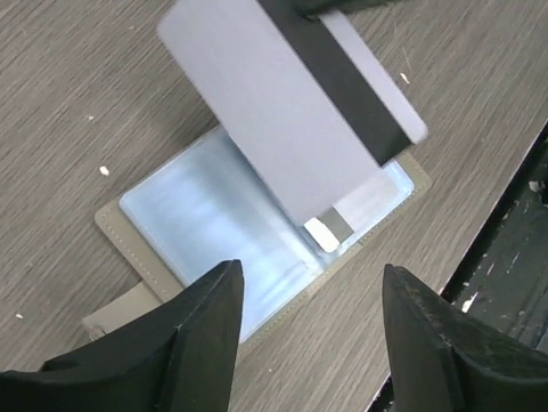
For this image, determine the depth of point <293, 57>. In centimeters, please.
Approximately 15.1 cm.
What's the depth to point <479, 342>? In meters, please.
Depth: 0.082 m.
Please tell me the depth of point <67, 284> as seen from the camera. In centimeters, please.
That's 25.0 cm.
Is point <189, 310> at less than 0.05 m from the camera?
no
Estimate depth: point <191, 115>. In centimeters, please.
Approximately 27.7 cm.
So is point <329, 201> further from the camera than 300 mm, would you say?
no
